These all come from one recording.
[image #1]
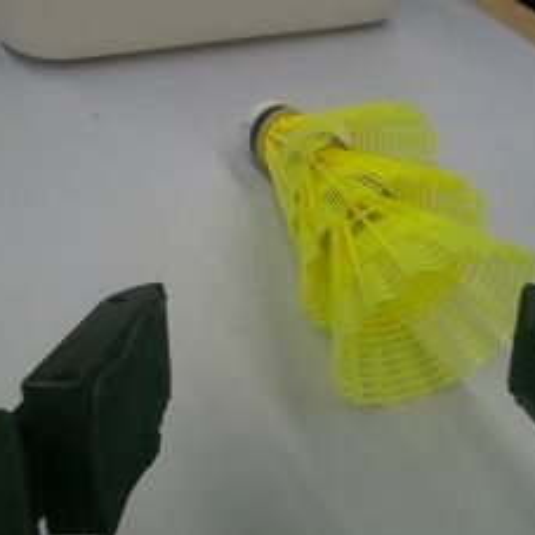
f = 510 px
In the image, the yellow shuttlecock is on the right.
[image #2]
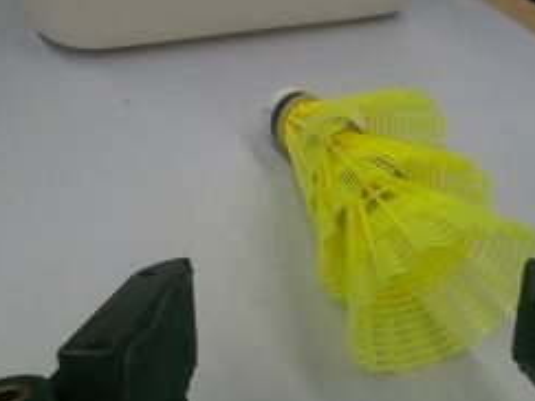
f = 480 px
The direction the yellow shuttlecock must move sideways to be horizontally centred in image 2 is left.
